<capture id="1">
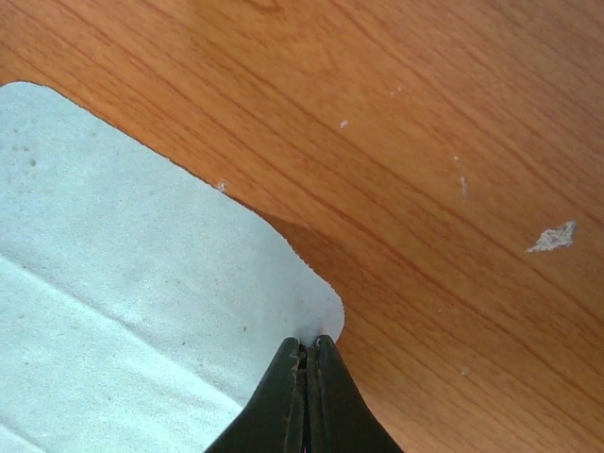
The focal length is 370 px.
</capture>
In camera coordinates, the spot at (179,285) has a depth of 110mm.
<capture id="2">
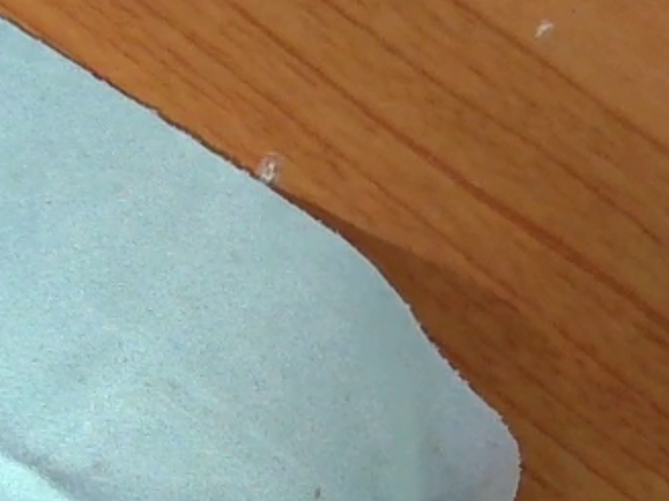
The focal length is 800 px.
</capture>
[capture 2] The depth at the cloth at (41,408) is 116mm.
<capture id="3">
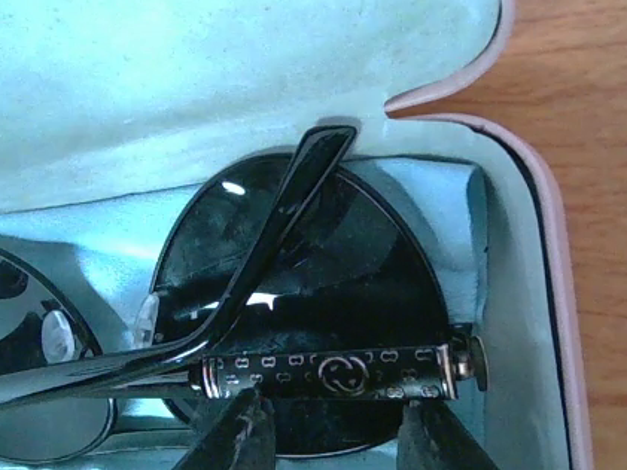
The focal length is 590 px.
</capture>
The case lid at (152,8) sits 97mm from the camera.
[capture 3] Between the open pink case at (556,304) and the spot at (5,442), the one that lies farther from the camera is the spot at (5,442).
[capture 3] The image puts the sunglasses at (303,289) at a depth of 94mm.
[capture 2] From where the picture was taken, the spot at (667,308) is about 96mm away.
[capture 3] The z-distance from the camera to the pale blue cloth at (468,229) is 86mm.
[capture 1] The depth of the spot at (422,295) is 104mm.
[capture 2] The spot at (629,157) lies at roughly 96mm from the camera.
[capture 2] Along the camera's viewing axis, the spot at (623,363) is 97mm out.
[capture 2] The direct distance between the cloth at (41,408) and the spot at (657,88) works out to 93mm.
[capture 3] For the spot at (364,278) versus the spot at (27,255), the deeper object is the spot at (27,255).
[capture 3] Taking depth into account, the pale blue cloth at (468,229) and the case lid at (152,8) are 63mm apart.
